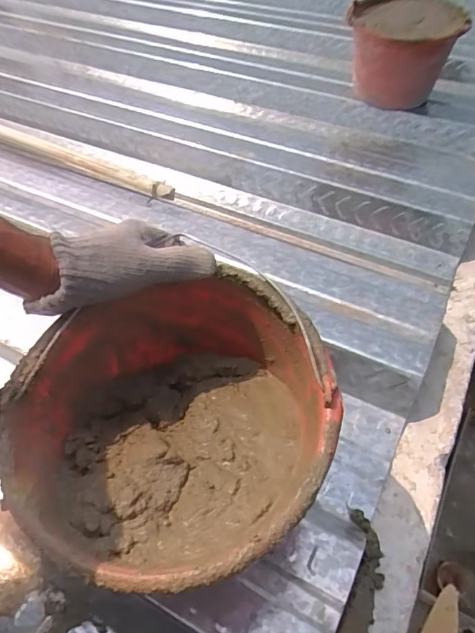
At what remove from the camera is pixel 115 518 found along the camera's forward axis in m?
0.325

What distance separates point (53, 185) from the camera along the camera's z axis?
2.625 feet

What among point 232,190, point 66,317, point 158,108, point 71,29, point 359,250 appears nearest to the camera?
point 66,317

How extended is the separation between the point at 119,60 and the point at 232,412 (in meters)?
1.154

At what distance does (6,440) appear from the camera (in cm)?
33.1

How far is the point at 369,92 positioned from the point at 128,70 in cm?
65.1

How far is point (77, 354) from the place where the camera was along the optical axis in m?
0.400

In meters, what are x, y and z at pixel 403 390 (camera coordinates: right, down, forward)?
(0.197, 0.088, 0.546)

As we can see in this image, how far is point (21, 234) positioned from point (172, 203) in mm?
510

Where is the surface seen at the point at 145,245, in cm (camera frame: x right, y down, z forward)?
(-7.7, -6.0, 38.7)

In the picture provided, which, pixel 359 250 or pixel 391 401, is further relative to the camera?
pixel 359 250

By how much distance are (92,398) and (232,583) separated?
0.680 ft

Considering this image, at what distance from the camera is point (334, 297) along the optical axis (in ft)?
2.052

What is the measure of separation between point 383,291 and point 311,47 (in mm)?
951

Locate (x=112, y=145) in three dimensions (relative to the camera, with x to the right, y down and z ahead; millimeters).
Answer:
(-264, -361, 979)

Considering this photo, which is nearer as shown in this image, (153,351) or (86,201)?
(153,351)

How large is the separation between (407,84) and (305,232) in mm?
400

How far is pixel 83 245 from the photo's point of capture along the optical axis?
356mm

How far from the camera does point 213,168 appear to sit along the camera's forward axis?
88.6cm

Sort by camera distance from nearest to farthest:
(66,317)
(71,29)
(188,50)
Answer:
(66,317) < (188,50) < (71,29)

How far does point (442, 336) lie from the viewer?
632 millimetres

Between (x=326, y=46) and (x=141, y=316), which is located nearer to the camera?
(x=141, y=316)

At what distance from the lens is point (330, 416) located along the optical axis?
0.328 metres
